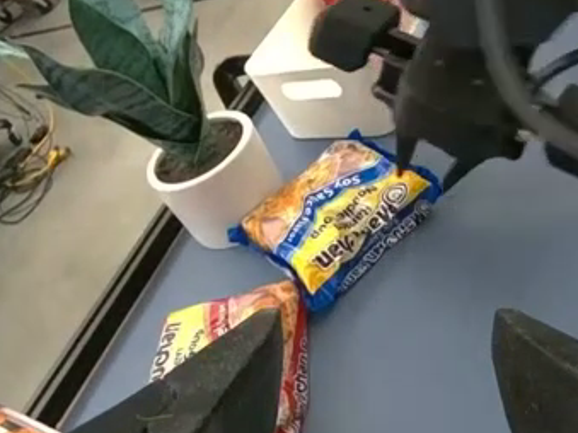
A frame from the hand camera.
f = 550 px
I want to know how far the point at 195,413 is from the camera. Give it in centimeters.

6.5 centimeters.

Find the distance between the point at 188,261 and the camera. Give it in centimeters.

48.1 centimeters.

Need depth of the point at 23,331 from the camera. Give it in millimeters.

1949 millimeters.

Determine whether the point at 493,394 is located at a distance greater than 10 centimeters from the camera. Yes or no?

Yes.

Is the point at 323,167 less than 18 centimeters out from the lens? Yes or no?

No.

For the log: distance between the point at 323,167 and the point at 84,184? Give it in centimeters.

227.3 centimeters.

